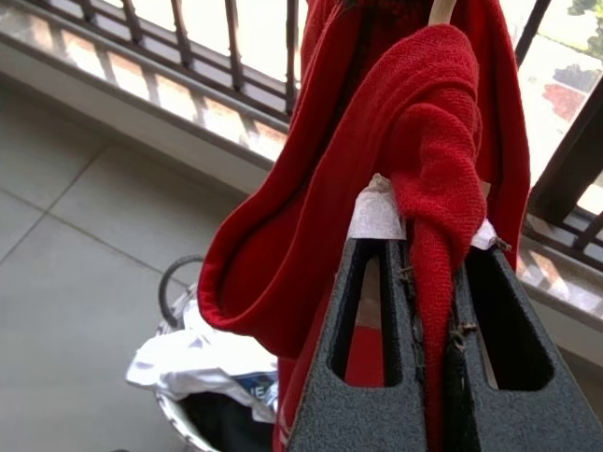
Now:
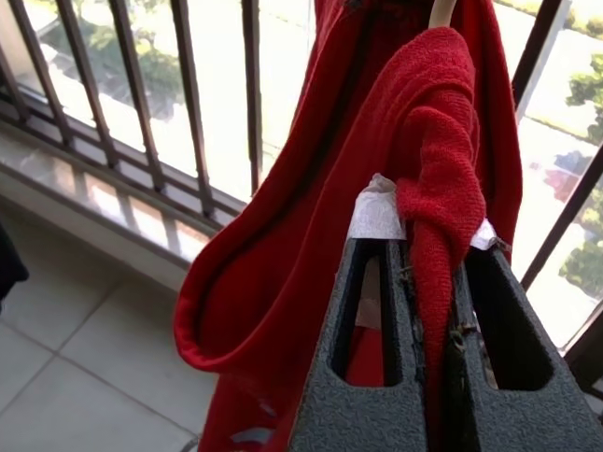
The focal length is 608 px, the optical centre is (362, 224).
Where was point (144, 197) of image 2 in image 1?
[123, 52]
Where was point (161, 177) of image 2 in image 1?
[139, 31]
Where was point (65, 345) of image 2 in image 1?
[55, 204]
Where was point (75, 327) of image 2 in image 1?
[63, 188]
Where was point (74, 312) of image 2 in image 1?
[61, 174]
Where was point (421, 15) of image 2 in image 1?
moved
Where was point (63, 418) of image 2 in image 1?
[56, 271]
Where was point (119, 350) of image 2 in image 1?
[108, 209]
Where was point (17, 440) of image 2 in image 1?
[13, 290]
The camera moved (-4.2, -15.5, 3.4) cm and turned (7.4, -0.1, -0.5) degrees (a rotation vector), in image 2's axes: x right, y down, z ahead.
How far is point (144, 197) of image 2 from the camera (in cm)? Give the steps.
Same point in image 1: (123, 52)
Lens distortion: small
Corrected for the turn = (123, 52) rotated by (-7.4, 0.1, 0.5) degrees = (132, 132)
Disparity in y = 132 - 197 = -65 px
Pixels from centre = 132 - 224 = -92 px
Depth = (focal length * move down - pixels from centre * move ahead) / disparity = (608 * (-15.5) - (-92) * 3.4) / (-65) = (-9424 - (-312.8)) / (-65) = -9111.2 / (-65) = 140.2 cm
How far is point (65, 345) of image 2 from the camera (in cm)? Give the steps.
Same point in image 1: (55, 204)
Lens distortion: small
Corrected for the turn = (55, 204) rotated by (-7.4, 0.1, 0.5) degrees = (55, 280)
Disparity in y = 280 - 345 = -65 px
Pixels from centre = 280 - 224 = 56 px
Depth = (focal length * move down - pixels from centre * move ahead) / disparity = (608 * (-15.5) - 56 * 3.4) / (-65) = (-9424 - 190.4) / (-65) = -9614.4 / (-65) = 147.9 cm
